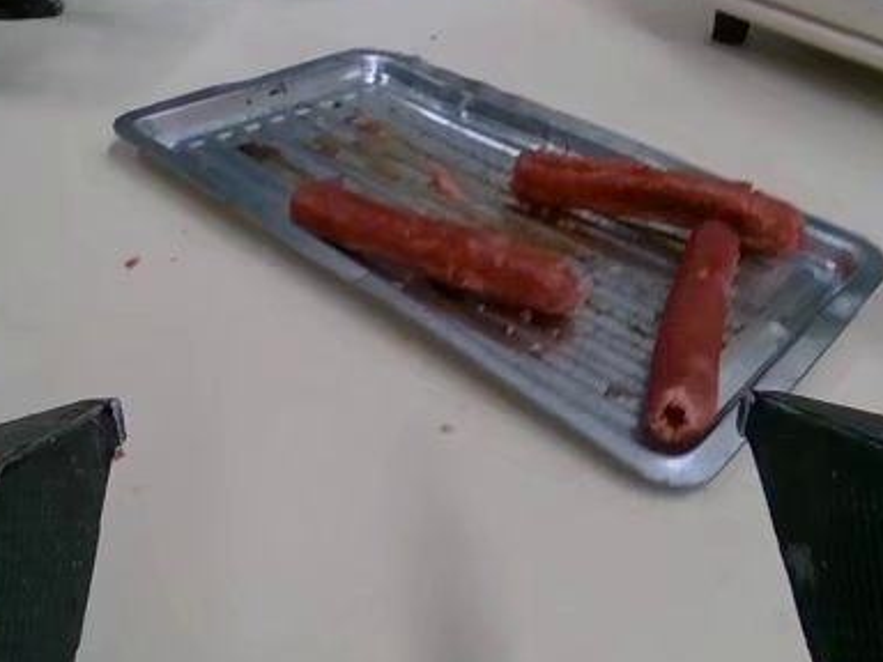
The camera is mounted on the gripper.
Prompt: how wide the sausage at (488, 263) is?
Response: about 1.7 cm

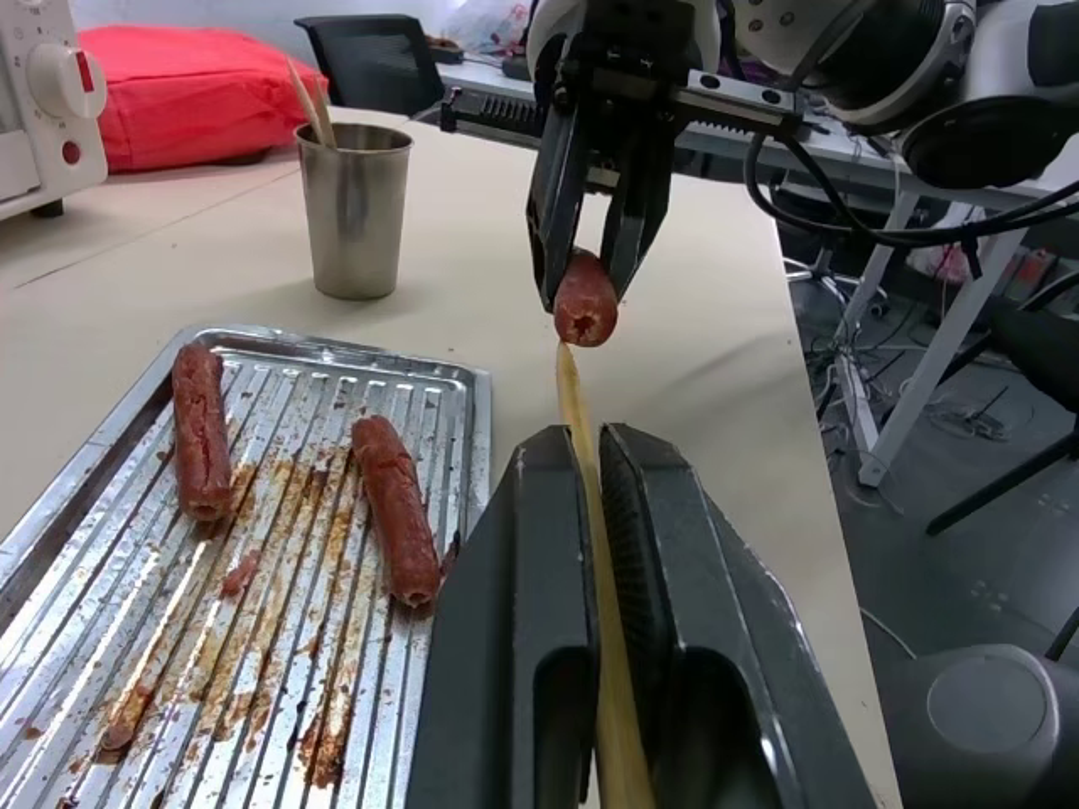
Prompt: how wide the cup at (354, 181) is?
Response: about 5.2 cm

